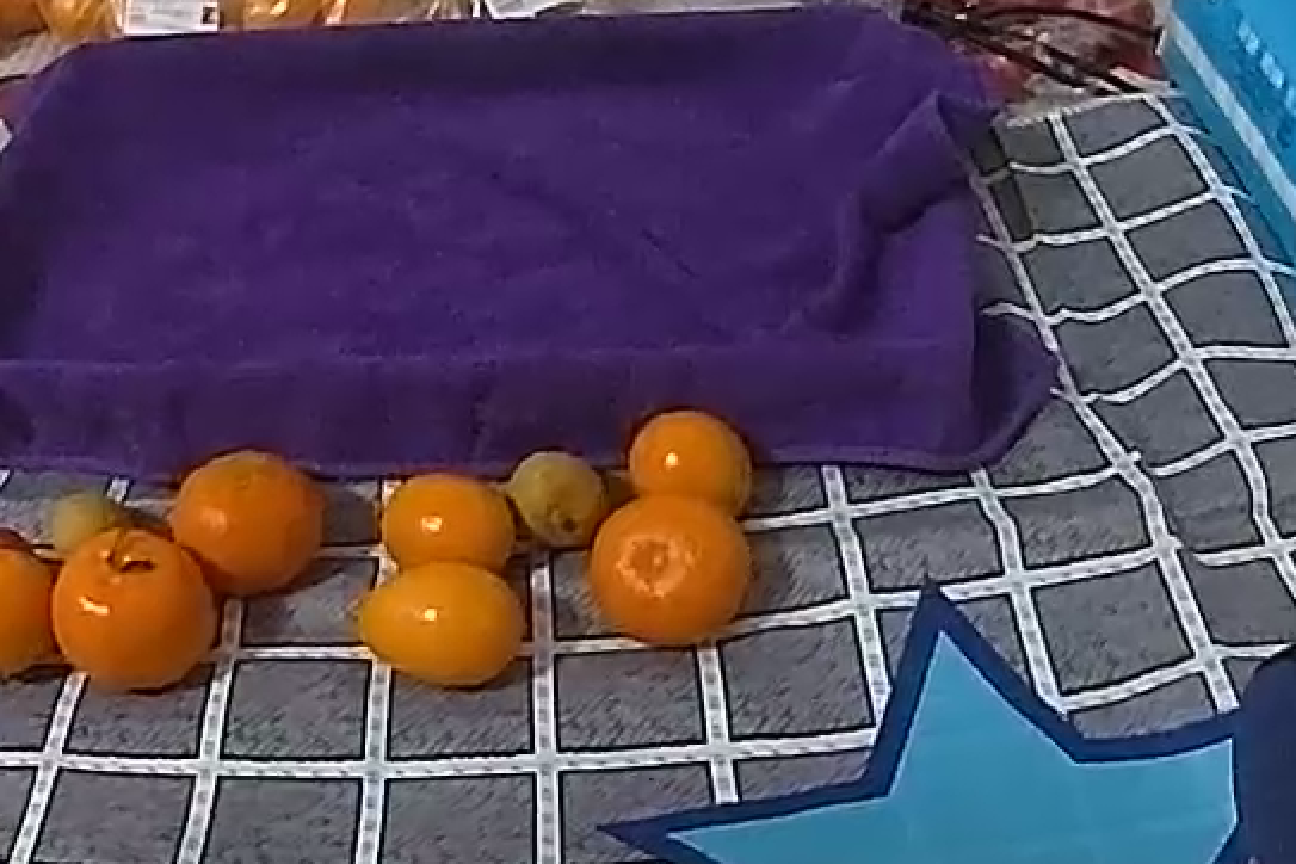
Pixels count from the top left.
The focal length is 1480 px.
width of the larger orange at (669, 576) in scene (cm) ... 4.1
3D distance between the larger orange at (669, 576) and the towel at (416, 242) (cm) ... 19.2
